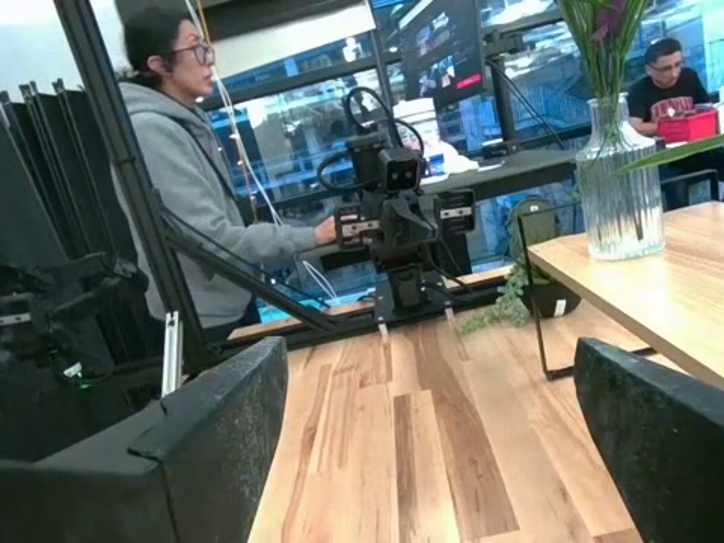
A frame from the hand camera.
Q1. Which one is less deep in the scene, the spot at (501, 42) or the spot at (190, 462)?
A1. The spot at (190, 462)

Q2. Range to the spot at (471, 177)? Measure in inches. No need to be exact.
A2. 49 in

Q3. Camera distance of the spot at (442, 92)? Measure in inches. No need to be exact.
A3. 54 in

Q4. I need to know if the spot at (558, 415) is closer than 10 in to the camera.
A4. No

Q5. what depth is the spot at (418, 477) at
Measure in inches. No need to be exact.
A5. 17 in

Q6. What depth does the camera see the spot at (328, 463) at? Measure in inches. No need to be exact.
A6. 19 in

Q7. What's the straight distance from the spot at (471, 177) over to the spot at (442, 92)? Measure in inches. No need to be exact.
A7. 12 in

